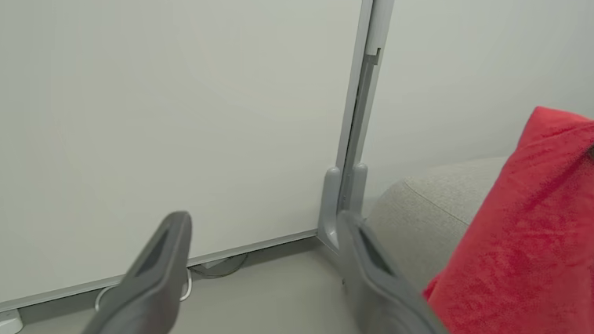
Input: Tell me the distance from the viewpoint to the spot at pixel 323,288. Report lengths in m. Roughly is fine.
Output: 0.84 metres
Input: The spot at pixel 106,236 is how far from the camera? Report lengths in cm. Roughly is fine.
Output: 66 centimetres
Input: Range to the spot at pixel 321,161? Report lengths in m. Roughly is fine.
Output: 0.85 metres
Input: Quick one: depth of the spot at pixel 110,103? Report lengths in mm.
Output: 585 millimetres
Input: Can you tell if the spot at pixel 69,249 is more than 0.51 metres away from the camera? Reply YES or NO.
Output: YES
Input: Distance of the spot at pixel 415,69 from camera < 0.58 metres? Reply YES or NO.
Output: NO
